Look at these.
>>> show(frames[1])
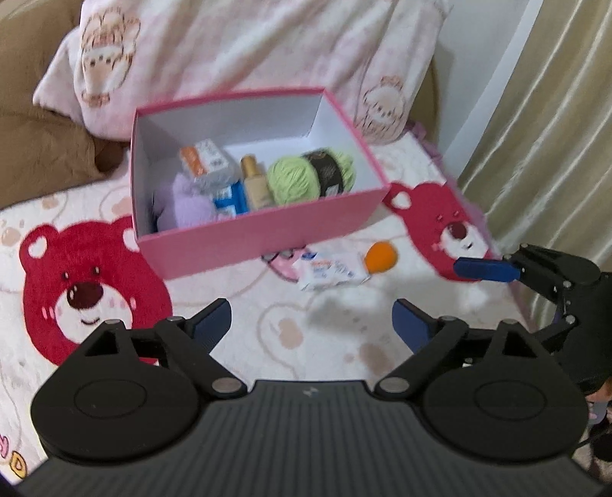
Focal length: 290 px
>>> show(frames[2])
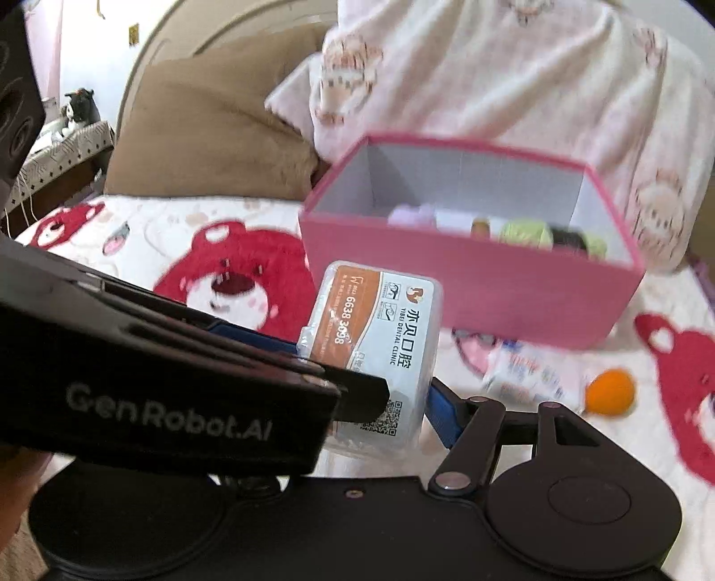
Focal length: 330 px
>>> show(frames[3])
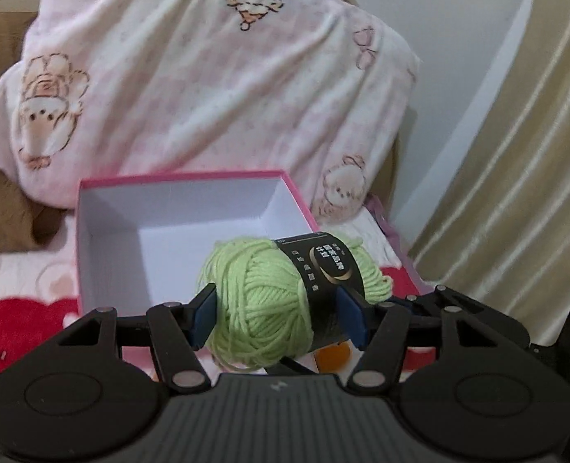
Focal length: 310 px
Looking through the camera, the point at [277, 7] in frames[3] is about 33 cm away.
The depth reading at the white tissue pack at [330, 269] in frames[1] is 35 cm.
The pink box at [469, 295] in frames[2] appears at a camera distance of 26 cm.
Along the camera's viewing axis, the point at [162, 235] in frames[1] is 23 cm out.
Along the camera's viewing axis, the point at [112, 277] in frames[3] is 35 cm out.
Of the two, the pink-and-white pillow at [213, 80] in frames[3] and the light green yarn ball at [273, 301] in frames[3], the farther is the pink-and-white pillow.
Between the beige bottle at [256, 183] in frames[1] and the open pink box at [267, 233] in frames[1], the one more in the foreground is the open pink box.
